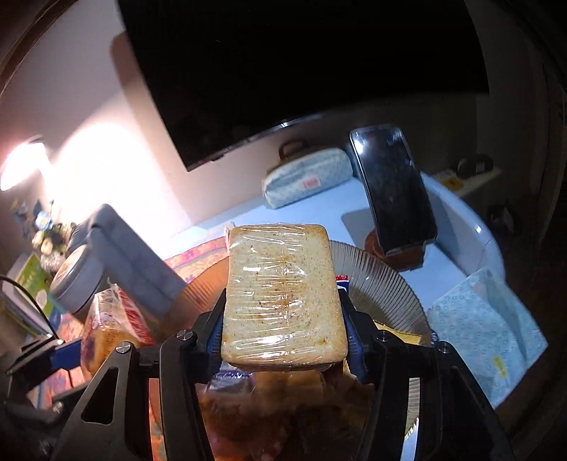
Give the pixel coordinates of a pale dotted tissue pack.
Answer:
(489,319)

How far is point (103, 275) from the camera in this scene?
0.154 m

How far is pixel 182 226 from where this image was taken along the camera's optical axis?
55.0cm

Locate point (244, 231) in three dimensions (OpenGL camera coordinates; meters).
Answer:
(-0.020, 0.002, -0.118)

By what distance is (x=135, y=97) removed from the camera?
33.2cm

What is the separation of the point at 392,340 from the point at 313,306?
38mm

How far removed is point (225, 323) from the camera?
0.087m

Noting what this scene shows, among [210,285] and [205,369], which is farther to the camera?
[210,285]

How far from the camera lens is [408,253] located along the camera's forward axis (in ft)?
0.845

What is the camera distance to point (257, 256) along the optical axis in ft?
0.356

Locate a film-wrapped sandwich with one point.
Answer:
[284, 294]

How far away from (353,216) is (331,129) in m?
0.247

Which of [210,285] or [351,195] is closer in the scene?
[210,285]

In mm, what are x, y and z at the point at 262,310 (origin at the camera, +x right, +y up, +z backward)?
(-8, -33, -91)

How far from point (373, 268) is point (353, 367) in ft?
0.509

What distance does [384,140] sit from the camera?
243 millimetres

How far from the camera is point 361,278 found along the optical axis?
226 mm

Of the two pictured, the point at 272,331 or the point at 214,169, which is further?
the point at 214,169

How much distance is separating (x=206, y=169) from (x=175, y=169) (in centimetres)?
7.8
